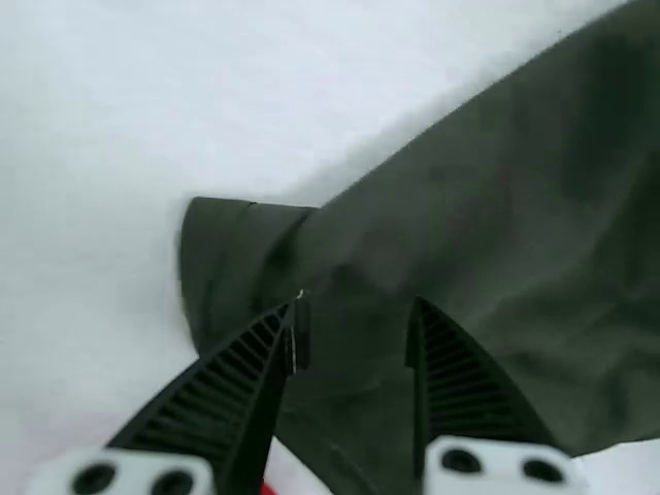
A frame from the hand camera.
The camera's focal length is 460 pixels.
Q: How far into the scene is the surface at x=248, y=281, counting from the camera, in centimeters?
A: 16.4 cm
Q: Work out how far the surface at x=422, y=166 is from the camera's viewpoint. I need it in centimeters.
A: 14.9 cm
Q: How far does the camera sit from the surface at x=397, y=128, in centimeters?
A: 15.1 cm
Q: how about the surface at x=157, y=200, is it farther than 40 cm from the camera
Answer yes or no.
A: No
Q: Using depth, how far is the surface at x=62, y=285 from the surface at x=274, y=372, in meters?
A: 0.108 m
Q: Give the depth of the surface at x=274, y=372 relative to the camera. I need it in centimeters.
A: 10.9 cm
